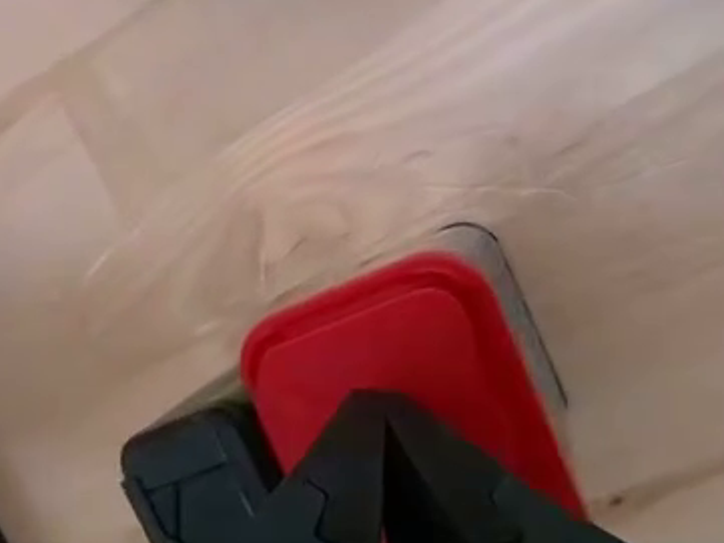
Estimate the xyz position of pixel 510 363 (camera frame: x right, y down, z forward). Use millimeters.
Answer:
(23, 15, 105)

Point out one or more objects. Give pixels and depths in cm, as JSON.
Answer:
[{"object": "table", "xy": [666, 167], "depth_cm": 17.0}, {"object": "red spice box", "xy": [416, 385], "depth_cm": 10.6}]

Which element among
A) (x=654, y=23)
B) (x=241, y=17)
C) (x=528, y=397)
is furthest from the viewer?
(x=241, y=17)

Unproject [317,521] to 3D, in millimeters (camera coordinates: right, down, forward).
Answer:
(-4, 24, 62)

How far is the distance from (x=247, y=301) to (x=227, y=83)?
65 mm

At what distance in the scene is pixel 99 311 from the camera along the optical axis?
0.698ft

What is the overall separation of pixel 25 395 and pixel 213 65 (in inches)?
5.36

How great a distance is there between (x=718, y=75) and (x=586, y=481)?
0.11 m

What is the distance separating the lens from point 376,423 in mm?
88

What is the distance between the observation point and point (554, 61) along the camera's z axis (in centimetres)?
17.2

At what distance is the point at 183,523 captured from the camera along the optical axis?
0.12m

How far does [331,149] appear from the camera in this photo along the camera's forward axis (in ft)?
0.62

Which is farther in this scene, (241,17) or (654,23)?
(241,17)

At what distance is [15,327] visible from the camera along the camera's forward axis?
0.727ft

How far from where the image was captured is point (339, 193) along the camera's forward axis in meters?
0.19

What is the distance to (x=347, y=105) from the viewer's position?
185 mm

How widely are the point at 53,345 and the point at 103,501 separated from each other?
2.35 inches

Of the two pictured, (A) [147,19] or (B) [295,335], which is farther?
(A) [147,19]
